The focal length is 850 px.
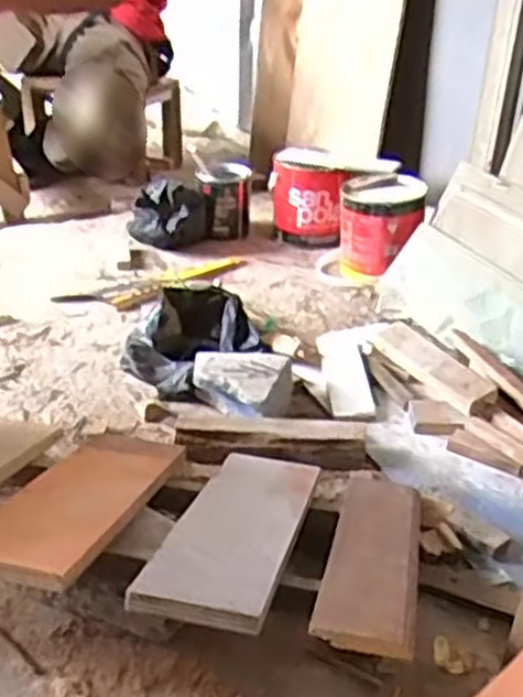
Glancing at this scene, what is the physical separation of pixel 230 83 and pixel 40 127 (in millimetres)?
647

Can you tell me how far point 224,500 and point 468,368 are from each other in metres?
0.444

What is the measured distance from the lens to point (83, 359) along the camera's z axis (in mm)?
1273

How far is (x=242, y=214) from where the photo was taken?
5.454 feet

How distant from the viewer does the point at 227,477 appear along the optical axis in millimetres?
932

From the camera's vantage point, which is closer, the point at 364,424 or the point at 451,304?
the point at 364,424

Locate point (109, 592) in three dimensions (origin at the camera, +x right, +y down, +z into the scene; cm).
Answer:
(-15.0, 24.1, 82.2)

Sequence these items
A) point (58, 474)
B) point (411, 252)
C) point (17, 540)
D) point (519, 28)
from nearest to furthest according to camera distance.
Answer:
point (17, 540) < point (58, 474) < point (519, 28) < point (411, 252)

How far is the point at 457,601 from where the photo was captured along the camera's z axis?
33.10 inches

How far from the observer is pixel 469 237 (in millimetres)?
1358

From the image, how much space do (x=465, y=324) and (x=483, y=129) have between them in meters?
0.378

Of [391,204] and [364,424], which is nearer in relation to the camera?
[364,424]

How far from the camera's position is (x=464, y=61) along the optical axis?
56.56 inches

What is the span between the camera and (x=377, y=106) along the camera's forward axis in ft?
6.139

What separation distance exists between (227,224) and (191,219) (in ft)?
0.262

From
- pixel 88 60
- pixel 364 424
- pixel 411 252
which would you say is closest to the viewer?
pixel 364 424

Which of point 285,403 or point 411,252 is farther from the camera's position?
point 411,252

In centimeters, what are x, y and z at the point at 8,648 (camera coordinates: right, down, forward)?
(-24.2, 28.6, 79.5)

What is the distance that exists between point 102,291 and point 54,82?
767 mm

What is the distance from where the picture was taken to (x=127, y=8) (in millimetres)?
1949

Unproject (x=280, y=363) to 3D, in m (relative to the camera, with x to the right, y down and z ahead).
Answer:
(0.025, 0.022, 1.134)

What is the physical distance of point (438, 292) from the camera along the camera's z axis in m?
1.363

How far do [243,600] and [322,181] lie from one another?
41.77 inches
